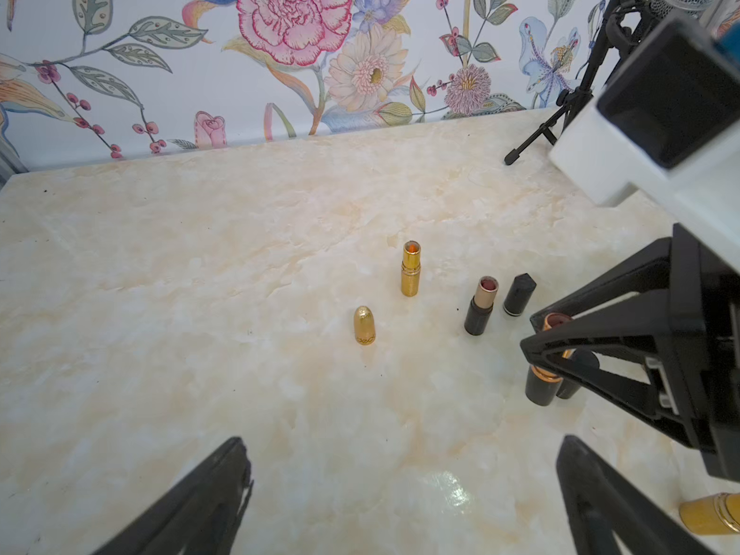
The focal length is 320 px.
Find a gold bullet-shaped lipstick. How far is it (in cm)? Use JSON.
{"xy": [413, 248], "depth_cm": 29.2}
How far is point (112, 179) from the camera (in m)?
0.431
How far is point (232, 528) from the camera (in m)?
0.087
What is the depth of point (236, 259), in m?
0.352
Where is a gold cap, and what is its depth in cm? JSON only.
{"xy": [366, 333], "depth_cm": 28.1}
